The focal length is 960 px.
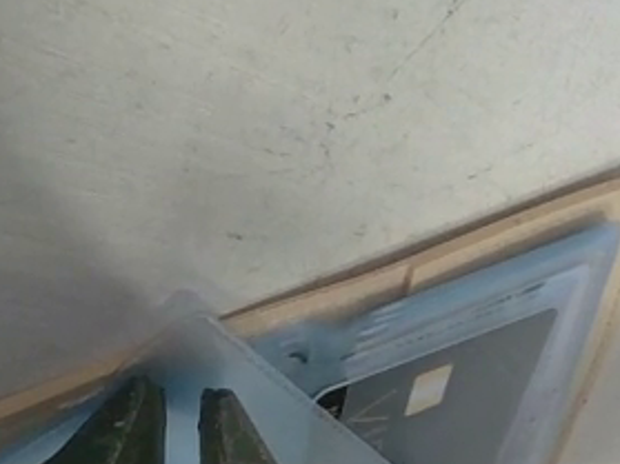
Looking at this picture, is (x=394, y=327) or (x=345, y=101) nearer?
(x=345, y=101)

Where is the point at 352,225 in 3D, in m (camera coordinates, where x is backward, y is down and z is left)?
(-0.158, -0.001, -0.006)

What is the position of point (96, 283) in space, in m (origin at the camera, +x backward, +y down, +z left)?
(-0.136, 0.007, 0.031)

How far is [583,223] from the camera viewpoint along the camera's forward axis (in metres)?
0.192

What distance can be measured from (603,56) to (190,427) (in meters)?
0.092

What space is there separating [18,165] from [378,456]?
102 millimetres

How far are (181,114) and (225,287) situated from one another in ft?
0.113

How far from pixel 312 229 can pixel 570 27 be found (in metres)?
0.051

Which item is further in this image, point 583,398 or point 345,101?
point 583,398

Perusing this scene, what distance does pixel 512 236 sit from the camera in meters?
0.180

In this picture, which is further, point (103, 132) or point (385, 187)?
point (385, 187)

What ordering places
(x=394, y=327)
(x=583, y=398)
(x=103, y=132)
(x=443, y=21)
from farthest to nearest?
(x=583, y=398)
(x=394, y=327)
(x=443, y=21)
(x=103, y=132)

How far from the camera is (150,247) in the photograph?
137 mm

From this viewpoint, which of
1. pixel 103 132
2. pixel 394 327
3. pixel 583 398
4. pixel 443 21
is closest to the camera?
pixel 103 132

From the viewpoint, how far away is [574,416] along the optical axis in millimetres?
246

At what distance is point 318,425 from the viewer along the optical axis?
6.76 inches

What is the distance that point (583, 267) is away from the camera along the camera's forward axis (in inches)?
7.92

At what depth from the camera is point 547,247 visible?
189 mm

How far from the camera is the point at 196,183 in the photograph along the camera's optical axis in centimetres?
13.5

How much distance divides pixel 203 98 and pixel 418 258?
0.057 meters

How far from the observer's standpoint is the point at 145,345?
0.149 metres

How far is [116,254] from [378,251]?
0.167 ft

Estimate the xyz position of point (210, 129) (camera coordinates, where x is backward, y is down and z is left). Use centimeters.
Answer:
(-13.1, -1.4, 1.4)
